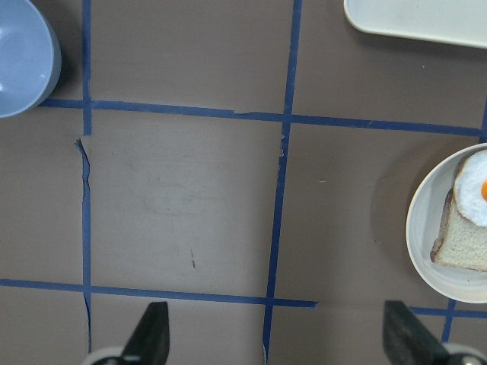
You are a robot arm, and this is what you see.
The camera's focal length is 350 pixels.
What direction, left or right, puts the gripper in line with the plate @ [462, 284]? right
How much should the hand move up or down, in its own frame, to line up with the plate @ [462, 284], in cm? down by 10.4
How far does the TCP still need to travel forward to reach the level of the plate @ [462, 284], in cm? 28.1
